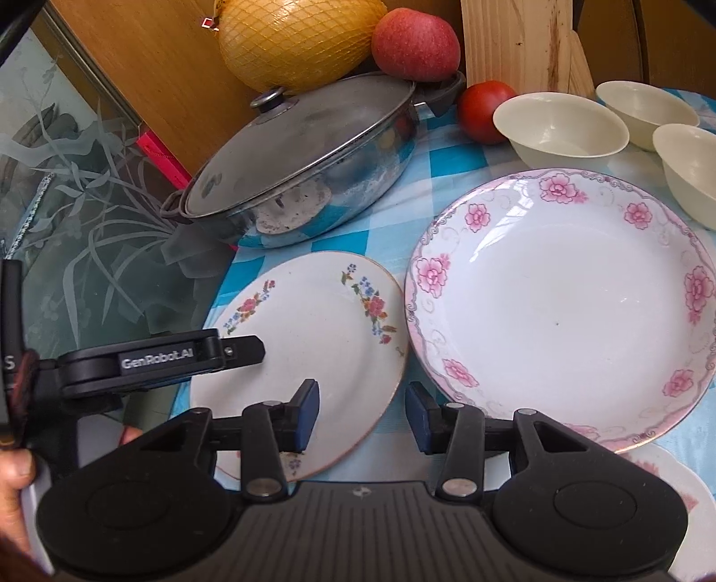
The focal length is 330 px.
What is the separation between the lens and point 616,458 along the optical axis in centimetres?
5.4

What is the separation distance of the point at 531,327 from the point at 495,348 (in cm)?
2.4

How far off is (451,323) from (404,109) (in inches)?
6.93

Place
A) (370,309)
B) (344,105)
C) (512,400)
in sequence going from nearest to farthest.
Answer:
(512,400) < (370,309) < (344,105)

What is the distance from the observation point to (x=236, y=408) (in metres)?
0.211

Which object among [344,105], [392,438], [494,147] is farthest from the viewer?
[494,147]

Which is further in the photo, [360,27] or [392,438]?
[360,27]

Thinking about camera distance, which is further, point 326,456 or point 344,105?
point 344,105

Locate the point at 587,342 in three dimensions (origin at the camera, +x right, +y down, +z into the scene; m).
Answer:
(0.118, 0.016, 0.145)

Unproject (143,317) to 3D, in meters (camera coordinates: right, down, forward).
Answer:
(-0.461, 0.012, 0.600)

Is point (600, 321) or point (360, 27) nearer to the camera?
point (600, 321)

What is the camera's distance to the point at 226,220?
0.248 meters

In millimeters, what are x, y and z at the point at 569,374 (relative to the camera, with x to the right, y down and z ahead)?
(104, 31, 141)

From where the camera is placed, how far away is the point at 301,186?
0.223 m

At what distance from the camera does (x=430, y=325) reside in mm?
170

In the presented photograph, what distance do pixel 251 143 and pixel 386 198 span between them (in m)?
0.136

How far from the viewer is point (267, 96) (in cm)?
26.4

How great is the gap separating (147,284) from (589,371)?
74.3cm

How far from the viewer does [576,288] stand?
16.3 cm

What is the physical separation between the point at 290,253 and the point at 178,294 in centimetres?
51.0

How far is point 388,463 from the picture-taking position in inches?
6.36

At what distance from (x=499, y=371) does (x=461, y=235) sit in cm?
9.1

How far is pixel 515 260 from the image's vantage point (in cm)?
19.0
